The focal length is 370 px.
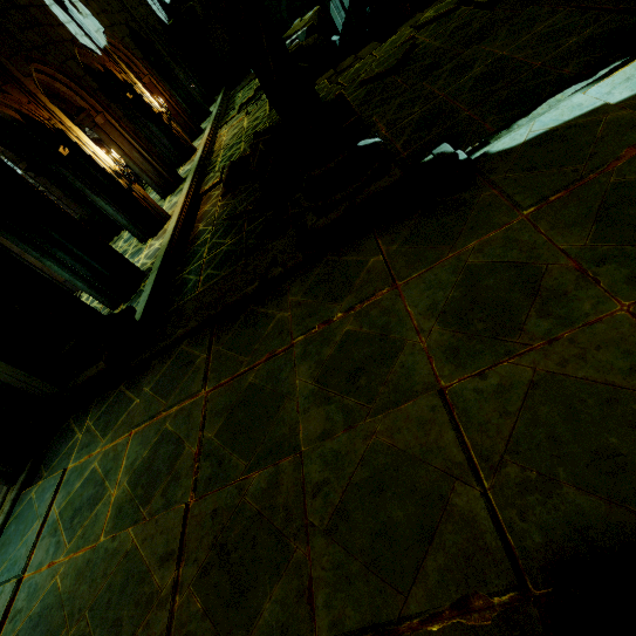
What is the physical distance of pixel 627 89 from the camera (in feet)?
9.99

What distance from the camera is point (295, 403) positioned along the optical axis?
122 inches

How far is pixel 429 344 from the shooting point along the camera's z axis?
2.66 m

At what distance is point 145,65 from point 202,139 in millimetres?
3561

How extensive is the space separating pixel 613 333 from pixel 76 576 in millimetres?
4473

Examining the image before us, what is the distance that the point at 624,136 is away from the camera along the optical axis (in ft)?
8.92

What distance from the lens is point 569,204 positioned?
2689 millimetres

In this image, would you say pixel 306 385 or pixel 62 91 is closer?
pixel 306 385

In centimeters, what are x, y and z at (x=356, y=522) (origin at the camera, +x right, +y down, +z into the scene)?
(22, 118, 217)

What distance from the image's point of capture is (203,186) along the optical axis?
12113mm

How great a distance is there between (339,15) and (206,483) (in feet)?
129

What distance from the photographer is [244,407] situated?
344 centimetres

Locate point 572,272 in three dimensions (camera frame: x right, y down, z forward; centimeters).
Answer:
(163, -29, 237)

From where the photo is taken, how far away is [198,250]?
891 cm

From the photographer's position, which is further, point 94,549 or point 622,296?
point 94,549

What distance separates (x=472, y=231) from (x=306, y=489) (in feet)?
7.79

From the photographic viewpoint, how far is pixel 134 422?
13.9ft

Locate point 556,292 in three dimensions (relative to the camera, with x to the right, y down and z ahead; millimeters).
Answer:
(1517, -164, 2346)

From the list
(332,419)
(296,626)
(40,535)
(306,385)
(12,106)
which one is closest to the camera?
(296,626)

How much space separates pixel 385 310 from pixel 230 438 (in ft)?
5.72

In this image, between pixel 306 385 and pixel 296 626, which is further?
pixel 306 385

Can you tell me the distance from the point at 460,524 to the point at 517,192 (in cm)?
251

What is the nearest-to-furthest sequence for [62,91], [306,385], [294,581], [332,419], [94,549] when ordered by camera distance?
[294,581] → [332,419] → [306,385] → [94,549] → [62,91]
